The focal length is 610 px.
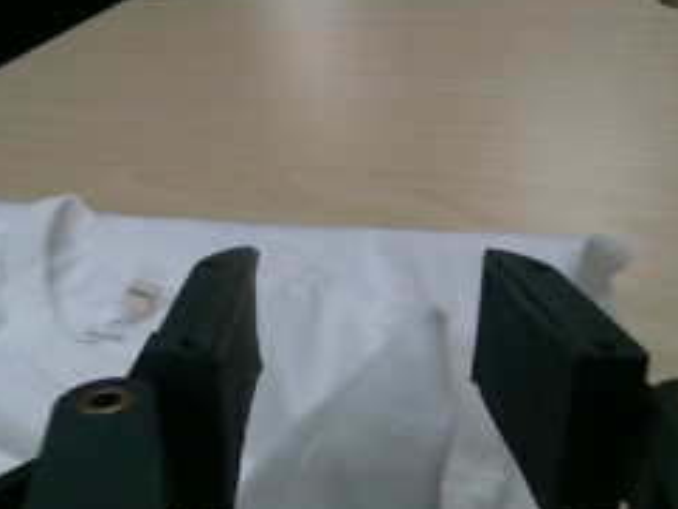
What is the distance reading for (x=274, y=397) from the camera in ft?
0.637

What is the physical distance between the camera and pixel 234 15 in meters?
0.547

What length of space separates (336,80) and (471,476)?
0.292 metres

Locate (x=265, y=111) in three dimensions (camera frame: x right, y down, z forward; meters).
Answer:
(-0.046, -0.089, 0.378)

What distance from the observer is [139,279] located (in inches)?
9.72

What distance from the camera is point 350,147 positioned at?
327mm

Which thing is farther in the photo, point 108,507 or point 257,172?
point 257,172

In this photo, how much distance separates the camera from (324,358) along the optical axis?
8.01 inches

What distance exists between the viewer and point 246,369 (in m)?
0.089

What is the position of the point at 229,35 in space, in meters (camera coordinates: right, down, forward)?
(-0.092, -0.184, 0.507)

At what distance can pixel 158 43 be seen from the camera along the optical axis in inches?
20.41

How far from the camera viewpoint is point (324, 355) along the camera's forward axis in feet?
0.672

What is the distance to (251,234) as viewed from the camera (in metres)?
0.261

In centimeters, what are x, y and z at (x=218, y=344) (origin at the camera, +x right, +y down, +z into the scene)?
(-1.5, 1.1, 7.4)

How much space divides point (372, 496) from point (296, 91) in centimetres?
29.5

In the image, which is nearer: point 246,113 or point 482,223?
point 482,223

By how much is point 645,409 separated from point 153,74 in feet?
1.485

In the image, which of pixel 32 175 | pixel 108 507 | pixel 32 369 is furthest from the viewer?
pixel 32 175

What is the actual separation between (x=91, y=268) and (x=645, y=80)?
0.301 m

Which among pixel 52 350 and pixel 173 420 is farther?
pixel 52 350

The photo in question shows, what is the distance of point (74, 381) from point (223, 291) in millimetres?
148

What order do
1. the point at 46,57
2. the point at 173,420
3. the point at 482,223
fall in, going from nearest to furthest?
the point at 173,420, the point at 482,223, the point at 46,57

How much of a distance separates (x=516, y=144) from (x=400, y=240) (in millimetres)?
100
